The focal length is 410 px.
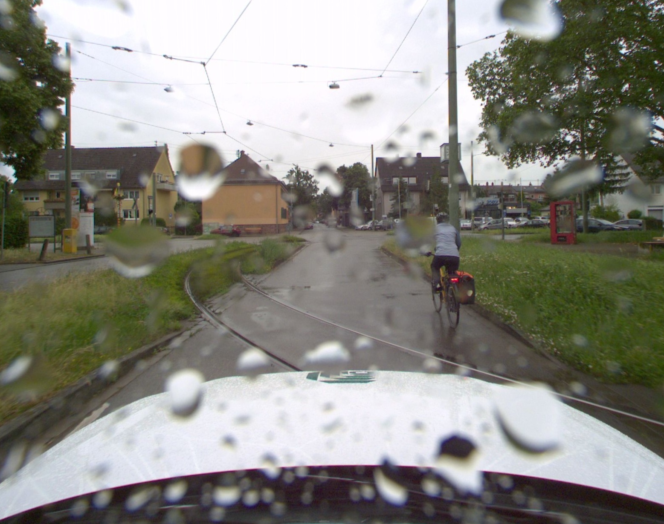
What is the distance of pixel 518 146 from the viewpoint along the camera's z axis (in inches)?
921

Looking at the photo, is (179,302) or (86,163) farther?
(86,163)

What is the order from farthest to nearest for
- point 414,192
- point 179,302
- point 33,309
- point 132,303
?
point 414,192, point 179,302, point 132,303, point 33,309

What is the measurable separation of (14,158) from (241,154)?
39238 millimetres

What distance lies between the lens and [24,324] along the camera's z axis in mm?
4297

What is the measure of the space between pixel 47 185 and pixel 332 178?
45.3 meters

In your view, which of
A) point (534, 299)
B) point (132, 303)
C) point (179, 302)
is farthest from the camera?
point (179, 302)

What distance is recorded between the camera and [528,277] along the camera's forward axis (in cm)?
730

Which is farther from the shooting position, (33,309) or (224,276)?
(224,276)

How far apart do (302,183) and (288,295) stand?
72.0m

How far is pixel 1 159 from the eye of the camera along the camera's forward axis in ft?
62.6

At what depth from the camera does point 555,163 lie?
26.3 metres

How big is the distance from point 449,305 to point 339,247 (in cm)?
1883

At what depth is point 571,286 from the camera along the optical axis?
5831mm

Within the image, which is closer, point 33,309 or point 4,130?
point 33,309

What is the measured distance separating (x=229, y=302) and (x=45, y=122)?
14425mm

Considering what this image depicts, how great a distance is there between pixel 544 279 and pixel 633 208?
68662 millimetres

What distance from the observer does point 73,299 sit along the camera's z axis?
5.52m

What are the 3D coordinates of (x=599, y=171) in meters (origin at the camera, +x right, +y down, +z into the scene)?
(36.87, -12.44, 55.65)

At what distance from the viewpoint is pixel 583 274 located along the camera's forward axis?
6780 mm

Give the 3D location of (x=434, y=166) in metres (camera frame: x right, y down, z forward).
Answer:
(18.16, -16.88, 72.03)

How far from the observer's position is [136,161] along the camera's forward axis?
60.2 meters

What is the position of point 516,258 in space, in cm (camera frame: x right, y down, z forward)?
(483, -12, 1084)
